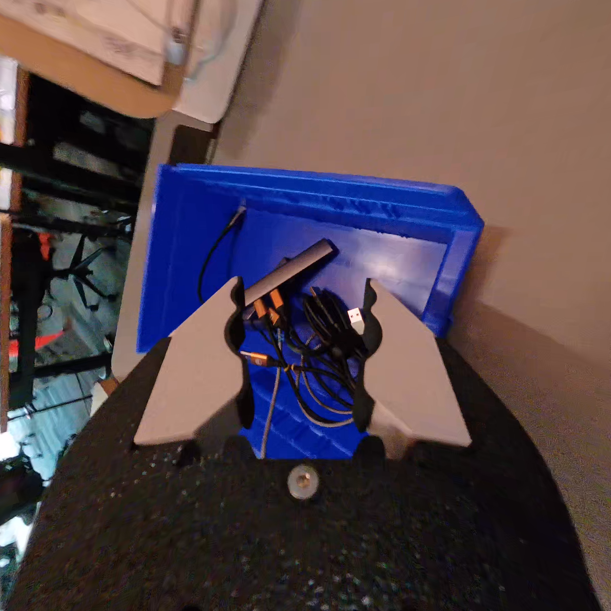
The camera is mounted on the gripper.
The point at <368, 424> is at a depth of 7.3 centimeters.
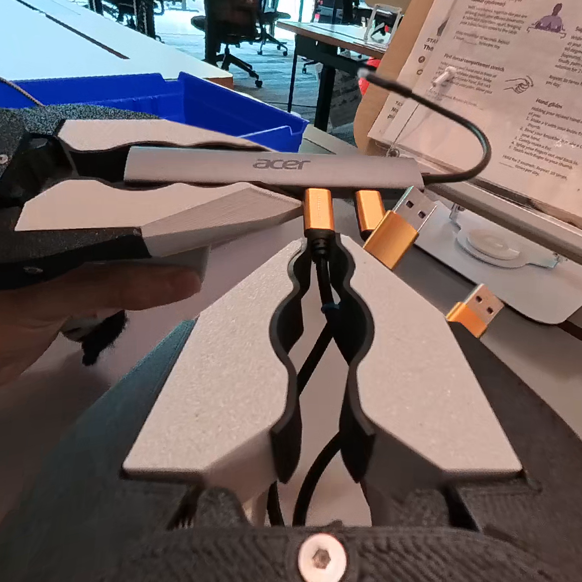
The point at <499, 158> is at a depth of 32.9 centimeters.
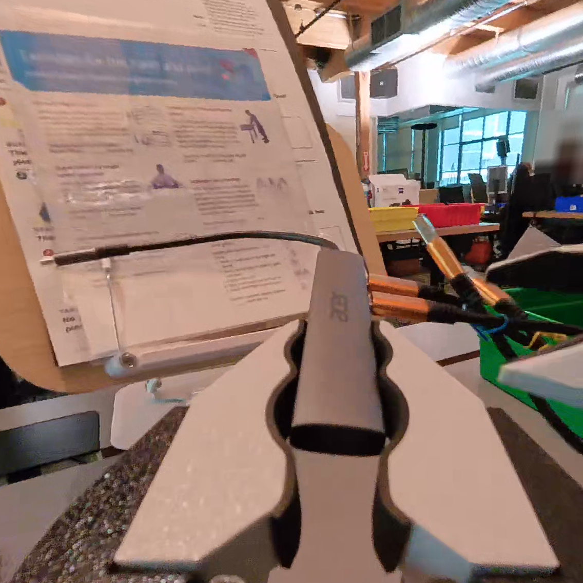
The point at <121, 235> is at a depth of 36.3 centimeters.
